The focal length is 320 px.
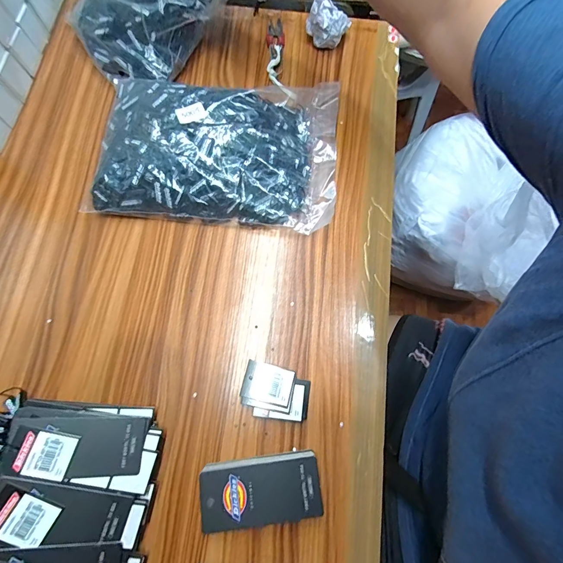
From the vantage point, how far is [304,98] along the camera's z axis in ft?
1.325

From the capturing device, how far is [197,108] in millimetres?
355

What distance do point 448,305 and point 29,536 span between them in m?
1.326

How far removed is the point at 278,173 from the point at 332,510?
35.7 centimetres

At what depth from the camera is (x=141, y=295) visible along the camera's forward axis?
1.183 ft

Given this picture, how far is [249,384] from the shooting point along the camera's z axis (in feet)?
1.088

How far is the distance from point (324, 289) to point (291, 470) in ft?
0.607

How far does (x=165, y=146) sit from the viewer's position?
349 mm

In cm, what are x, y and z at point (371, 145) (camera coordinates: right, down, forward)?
(11.9, -17.8, 41.8)

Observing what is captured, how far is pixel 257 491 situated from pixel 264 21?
59.4cm

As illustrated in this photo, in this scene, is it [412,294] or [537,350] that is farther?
[412,294]

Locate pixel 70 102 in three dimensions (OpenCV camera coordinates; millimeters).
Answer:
(-283, -240, 427)

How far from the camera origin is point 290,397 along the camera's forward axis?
0.326m

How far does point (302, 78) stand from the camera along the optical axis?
44.7cm

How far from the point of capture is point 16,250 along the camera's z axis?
1.223 feet

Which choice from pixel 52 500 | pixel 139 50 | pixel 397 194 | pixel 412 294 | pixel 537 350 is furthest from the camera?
pixel 412 294

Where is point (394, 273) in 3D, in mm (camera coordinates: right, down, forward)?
(396, -28, 1113)

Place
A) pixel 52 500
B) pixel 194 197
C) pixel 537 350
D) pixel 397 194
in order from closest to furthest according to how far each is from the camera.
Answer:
pixel 537 350 < pixel 52 500 < pixel 194 197 < pixel 397 194

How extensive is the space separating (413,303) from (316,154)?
1.043 meters

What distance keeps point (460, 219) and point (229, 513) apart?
88.1 centimetres

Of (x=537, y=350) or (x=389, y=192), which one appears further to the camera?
(x=389, y=192)

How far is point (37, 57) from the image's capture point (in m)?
0.434

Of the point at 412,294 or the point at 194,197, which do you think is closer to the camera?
the point at 194,197
